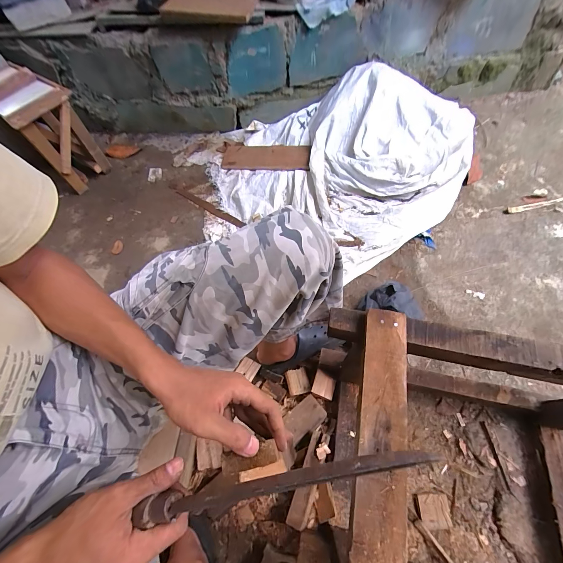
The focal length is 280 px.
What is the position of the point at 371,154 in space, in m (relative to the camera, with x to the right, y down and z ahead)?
(0.341, -0.482, 1.046)

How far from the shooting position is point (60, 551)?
22.7 cm

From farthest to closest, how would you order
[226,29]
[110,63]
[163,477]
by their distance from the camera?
[110,63]
[226,29]
[163,477]

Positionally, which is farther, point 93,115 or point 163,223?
point 93,115

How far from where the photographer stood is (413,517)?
0.590m

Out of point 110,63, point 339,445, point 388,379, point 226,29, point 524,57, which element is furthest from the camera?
point 524,57

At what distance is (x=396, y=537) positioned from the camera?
314 mm

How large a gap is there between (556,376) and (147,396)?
607 millimetres

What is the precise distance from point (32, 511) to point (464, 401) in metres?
0.817

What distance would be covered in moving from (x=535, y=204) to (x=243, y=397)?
3.870 feet

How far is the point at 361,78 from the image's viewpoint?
1043mm

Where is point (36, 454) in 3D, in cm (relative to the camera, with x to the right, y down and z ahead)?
(-25.5, 18.1, 28.8)

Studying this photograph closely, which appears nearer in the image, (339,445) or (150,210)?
(339,445)

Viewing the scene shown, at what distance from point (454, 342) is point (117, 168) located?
136.3cm

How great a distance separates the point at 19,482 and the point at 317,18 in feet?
4.455

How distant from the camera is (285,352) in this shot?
65.6 cm

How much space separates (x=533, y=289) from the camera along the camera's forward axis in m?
0.811

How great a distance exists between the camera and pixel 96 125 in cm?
124.4

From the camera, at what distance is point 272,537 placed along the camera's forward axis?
59.3 centimetres

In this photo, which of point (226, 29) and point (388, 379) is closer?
point (388, 379)

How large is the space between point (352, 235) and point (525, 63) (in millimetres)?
1145

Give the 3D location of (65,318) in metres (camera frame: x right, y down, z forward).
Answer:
(-0.250, 0.043, 0.319)

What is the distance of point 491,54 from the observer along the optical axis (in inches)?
45.15
